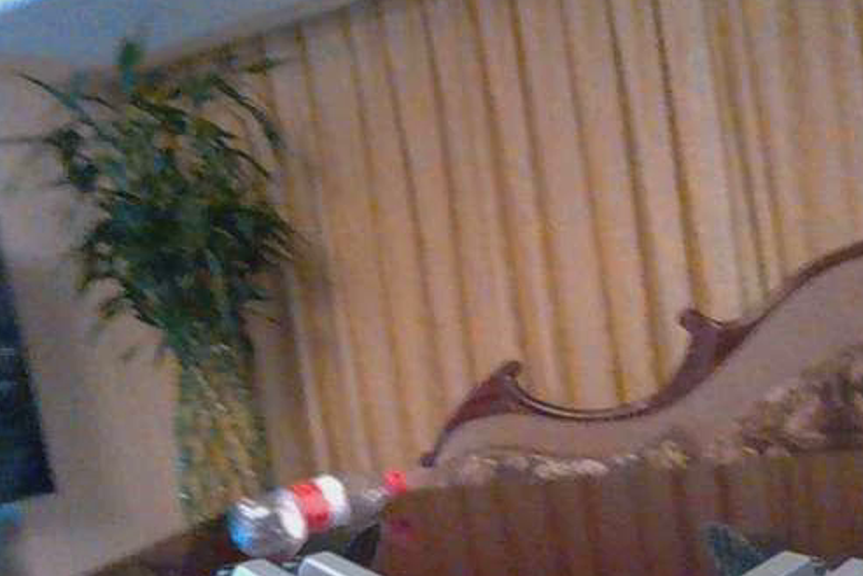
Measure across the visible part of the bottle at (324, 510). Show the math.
Physical size: about 21.2 cm
Edges: (231, 538), (407, 486)
Size in the image = sqrt((407 - 231)^2 + (538 - 486)^2) = 184 px
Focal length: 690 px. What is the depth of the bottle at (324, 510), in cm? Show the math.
Depth = focal length * physical size / size in the image = 690 * 21.2 / 184 = 79.5 cm
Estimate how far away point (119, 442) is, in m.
2.882
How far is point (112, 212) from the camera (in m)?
2.145
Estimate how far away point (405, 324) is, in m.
2.809
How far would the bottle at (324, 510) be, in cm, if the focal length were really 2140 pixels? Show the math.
Depth = focal length * physical size / size in the image = 2140 * 21.2 / 184 = 246.6 cm
